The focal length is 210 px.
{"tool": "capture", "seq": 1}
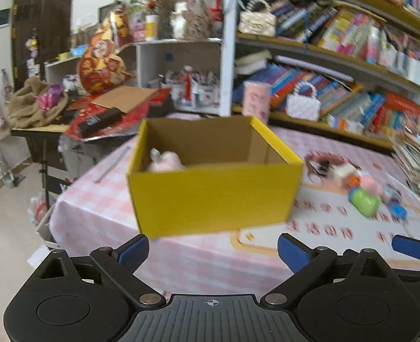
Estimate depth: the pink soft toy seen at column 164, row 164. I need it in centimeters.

around 31.8 centimeters

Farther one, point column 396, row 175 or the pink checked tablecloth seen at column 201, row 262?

point column 396, row 175

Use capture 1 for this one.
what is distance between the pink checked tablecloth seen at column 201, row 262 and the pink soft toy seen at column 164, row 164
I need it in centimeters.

around 16.0 centimeters

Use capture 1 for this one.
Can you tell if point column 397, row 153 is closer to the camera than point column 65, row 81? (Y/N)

Y

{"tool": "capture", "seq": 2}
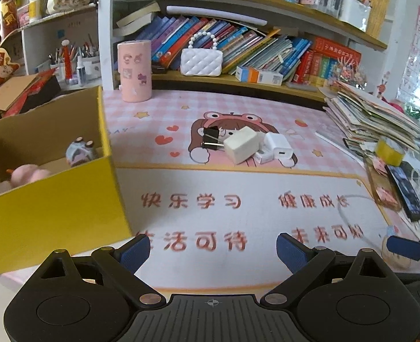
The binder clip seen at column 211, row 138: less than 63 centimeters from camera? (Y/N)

Y

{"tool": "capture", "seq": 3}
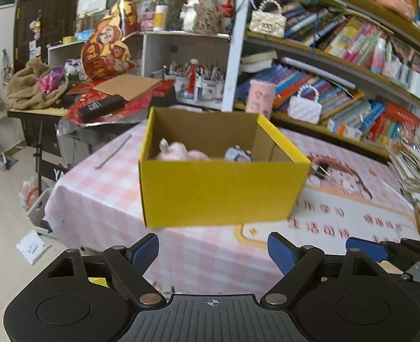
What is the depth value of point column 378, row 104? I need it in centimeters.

around 67.4 centimeters

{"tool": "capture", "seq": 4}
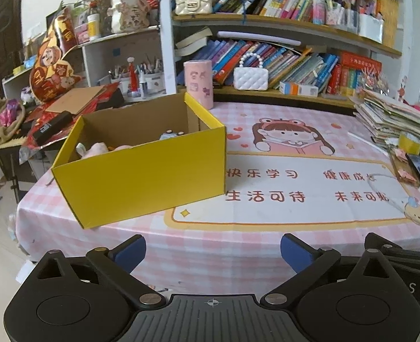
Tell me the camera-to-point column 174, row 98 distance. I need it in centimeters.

around 44.2 centimeters

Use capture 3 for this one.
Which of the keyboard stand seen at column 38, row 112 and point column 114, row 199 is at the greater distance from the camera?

the keyboard stand seen at column 38, row 112

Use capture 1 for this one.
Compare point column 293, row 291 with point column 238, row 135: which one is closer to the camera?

point column 293, row 291

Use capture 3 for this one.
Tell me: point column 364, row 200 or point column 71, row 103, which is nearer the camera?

point column 364, row 200

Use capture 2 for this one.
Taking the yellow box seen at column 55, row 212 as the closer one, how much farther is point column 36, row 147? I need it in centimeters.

around 13.2 centimeters

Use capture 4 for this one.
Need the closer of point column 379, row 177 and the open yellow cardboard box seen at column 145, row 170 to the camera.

the open yellow cardboard box seen at column 145, row 170

